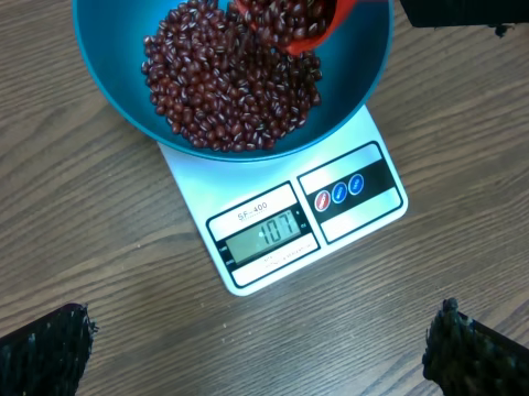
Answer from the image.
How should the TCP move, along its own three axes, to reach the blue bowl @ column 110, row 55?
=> left by 88 mm, up by 57 mm, forward by 148 mm
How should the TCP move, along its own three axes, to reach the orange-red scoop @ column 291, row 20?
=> right by 12 mm, up by 74 mm, forward by 104 mm
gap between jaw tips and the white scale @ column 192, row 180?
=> about 174 mm
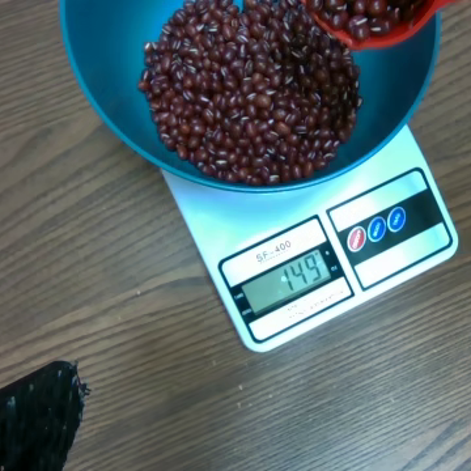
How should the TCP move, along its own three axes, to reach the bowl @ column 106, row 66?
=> left by 88 mm, up by 57 mm, forward by 149 mm
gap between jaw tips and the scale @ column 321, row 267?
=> about 169 mm
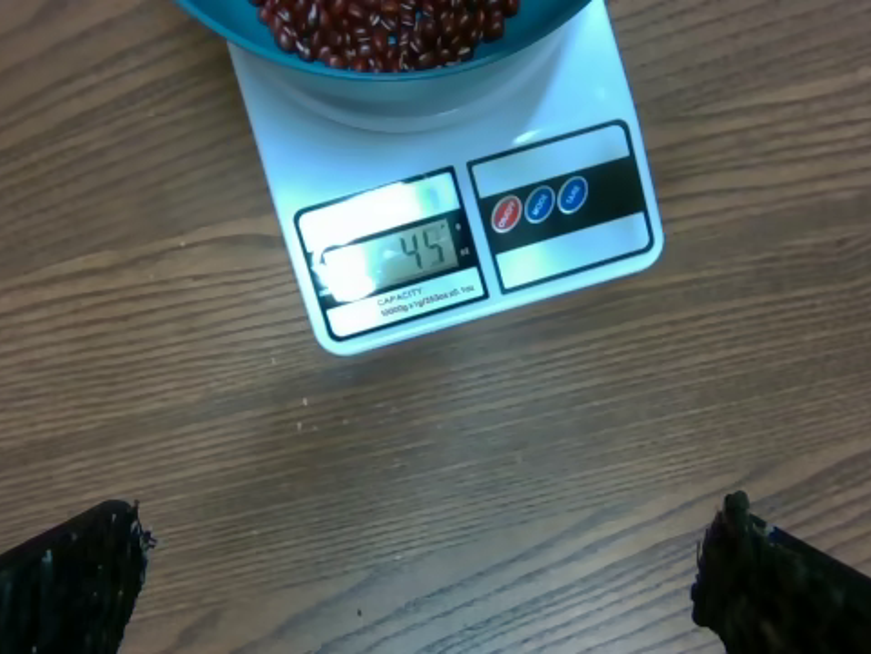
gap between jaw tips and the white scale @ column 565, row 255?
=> about 173 mm
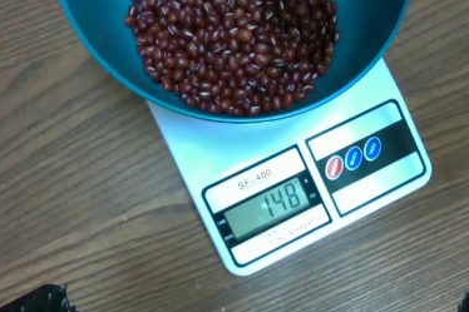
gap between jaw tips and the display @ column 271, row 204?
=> about 166 mm
